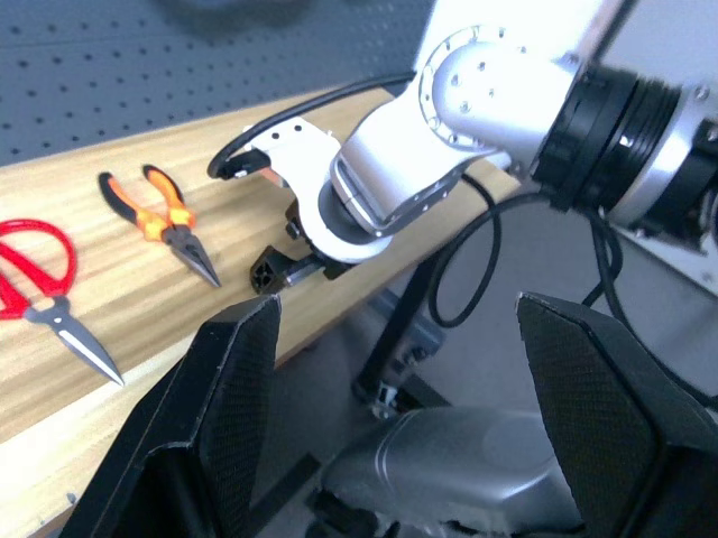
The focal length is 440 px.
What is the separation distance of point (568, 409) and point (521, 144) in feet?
0.496

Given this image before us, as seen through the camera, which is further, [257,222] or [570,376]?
[257,222]

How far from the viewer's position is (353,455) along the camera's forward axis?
48.2 centimetres

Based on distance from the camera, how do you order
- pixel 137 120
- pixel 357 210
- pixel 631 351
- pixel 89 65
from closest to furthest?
pixel 631 351 < pixel 357 210 < pixel 89 65 < pixel 137 120

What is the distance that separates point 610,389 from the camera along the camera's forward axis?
69 mm

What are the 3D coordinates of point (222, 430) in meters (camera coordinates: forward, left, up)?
(0.068, 0.021, -0.025)

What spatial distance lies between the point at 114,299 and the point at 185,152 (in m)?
0.194

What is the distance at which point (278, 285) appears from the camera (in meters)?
0.347

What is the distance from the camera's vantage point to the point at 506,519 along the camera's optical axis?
311 mm

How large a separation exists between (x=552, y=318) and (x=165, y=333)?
301 millimetres

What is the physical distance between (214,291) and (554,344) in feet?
1.023

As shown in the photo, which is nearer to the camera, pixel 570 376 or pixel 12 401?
pixel 570 376

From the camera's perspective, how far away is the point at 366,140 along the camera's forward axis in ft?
0.761

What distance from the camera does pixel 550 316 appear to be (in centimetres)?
9.2

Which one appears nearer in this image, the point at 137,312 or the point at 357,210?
the point at 357,210

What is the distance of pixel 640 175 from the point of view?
0.186 m

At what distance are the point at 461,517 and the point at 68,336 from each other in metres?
0.319

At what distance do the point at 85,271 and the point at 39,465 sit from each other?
0.147 meters

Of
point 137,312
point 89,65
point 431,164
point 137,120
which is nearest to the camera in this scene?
point 431,164

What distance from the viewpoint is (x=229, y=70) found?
0.488 m

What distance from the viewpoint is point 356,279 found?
1.324 feet

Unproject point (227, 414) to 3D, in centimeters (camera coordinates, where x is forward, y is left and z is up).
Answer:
(7.0, 2.1, -2.3)

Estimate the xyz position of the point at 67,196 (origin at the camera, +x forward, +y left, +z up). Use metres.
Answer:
(0.384, 0.257, 0.066)
